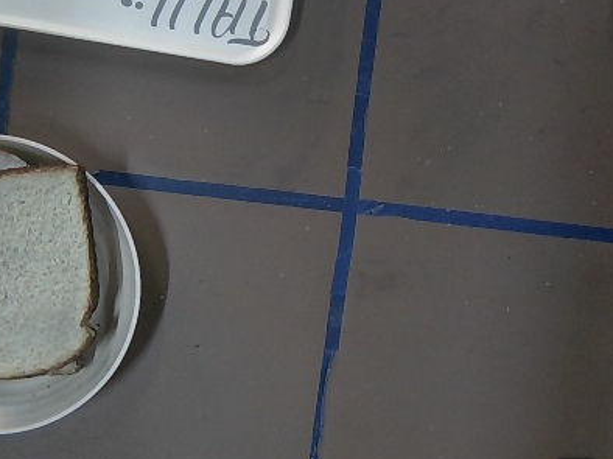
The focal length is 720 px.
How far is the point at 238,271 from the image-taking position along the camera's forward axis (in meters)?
0.504

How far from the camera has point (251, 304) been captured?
505 mm

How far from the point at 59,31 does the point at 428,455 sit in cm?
38.7

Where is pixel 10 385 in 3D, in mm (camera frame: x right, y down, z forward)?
(-206, 108, 498)

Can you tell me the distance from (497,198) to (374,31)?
0.469 ft

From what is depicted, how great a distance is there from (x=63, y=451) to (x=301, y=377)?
0.579ft

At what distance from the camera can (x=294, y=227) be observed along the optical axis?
503mm

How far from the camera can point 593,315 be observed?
515 millimetres

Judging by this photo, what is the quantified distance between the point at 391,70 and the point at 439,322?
178 mm

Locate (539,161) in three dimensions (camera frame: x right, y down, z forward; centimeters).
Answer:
(16.1, -4.7, 50.7)

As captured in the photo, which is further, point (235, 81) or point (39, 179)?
point (235, 81)

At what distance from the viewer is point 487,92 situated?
1.650 feet

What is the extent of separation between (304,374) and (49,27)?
11.66 inches

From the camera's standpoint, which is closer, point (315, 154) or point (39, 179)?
point (39, 179)

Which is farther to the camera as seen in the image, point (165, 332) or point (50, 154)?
point (165, 332)

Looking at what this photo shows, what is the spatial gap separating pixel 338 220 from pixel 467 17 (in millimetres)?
164

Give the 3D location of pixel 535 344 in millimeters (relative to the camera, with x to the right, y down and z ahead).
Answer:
(160, 81, 515)

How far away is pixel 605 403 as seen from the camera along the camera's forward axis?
51.9 centimetres

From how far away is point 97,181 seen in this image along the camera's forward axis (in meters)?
0.472

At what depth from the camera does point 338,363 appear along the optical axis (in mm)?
510

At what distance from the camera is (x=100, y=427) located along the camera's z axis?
1.664 feet
